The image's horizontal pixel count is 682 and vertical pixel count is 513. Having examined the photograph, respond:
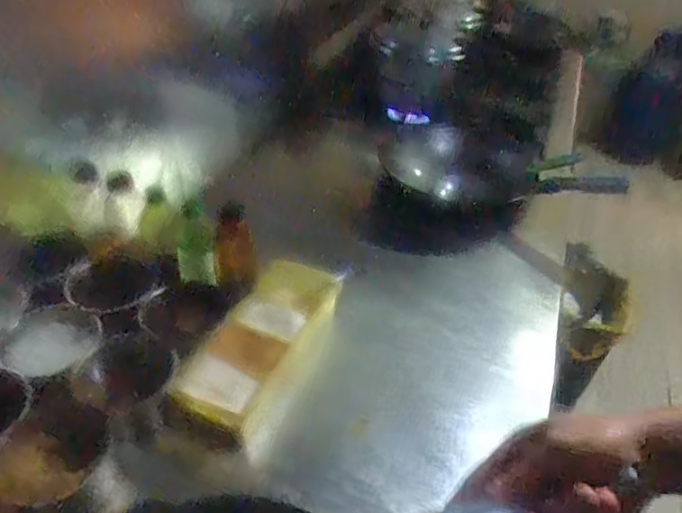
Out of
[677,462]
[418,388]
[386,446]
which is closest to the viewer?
[677,462]

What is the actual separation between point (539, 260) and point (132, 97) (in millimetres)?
800

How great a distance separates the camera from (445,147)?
1.059m

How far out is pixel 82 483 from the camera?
64.9 centimetres

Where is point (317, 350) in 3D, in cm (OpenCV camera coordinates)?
(-3.5, 13.9, 81.9)

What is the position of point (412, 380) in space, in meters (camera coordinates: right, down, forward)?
(0.106, 0.183, 0.817)

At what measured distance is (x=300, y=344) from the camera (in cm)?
81.2

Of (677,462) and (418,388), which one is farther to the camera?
(418,388)

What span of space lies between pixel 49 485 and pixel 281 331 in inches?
13.45

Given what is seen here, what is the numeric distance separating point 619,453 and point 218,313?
1.839ft

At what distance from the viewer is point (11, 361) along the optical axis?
28.35 inches

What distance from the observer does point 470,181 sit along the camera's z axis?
111.3 cm

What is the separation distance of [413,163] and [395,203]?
0.306ft

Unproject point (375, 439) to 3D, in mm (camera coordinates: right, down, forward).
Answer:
(46, 245, 736)

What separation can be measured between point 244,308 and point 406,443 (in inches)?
11.86

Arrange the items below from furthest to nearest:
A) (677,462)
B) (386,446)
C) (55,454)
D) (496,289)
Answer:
(496,289), (386,446), (55,454), (677,462)

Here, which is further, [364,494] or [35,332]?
[35,332]

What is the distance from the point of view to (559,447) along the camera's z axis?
1.296 feet

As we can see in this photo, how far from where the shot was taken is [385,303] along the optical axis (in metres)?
0.928

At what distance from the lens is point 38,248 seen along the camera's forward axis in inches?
30.55

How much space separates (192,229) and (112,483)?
38.1 centimetres

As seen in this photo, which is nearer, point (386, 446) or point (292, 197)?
point (386, 446)

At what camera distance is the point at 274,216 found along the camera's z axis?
3.890ft
